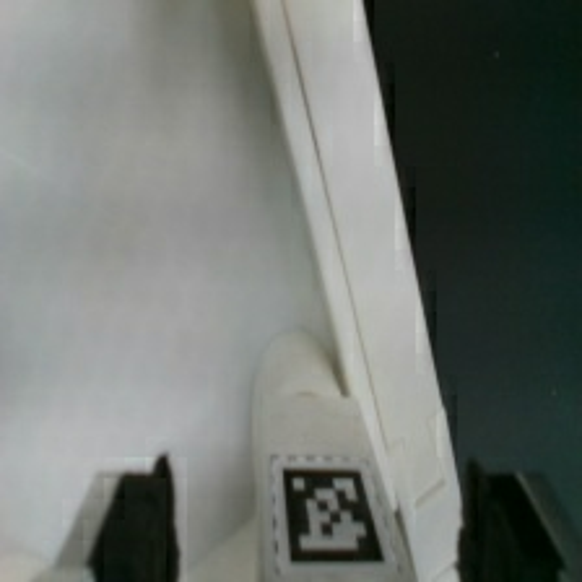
Q1. So which is further, the surface at column 513, row 435 or the surface at column 84, row 315? Reply in plain English.
A1. In this photo, of the surface at column 513, row 435 and the surface at column 84, row 315, the more distant one is the surface at column 513, row 435.

Q2. Is the surface at column 219, row 97 farther from the camera than the surface at column 565, row 315, or is it the other way around? Reply in plain English.
A2. In this photo, of the surface at column 219, row 97 and the surface at column 565, row 315, the more distant one is the surface at column 565, row 315.

Q3. How far from the camera would you say the surface at column 6, row 362 is? Reply in plain English.
A3. The range from the camera to the surface at column 6, row 362 is 145 millimeters.

